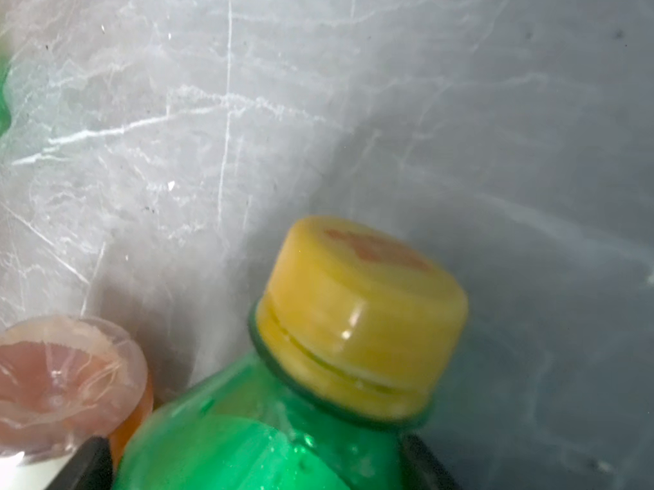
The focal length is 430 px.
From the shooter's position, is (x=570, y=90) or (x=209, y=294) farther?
(x=209, y=294)

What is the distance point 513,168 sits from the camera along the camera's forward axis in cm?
9.1

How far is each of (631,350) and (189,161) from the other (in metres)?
0.115

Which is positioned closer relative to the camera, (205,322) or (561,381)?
(561,381)

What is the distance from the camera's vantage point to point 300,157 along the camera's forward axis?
0.114 metres

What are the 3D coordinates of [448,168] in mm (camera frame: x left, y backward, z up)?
(-25, -97, 15)

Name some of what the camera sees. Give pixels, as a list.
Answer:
- brown-and-white bottle (37, 391)

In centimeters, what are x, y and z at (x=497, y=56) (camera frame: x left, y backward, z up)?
(-3.3, -9.0, 3.5)

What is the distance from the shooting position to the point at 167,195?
14.1cm

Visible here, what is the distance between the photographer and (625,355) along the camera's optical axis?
87 millimetres

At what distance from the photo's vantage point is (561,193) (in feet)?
0.289

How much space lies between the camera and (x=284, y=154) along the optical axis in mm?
116

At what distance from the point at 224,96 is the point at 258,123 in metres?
0.015

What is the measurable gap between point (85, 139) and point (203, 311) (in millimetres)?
89

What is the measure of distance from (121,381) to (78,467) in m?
0.042

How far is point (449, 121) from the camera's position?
9.6 cm

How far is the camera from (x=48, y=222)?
18.2 centimetres

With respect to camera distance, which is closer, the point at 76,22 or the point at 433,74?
the point at 433,74
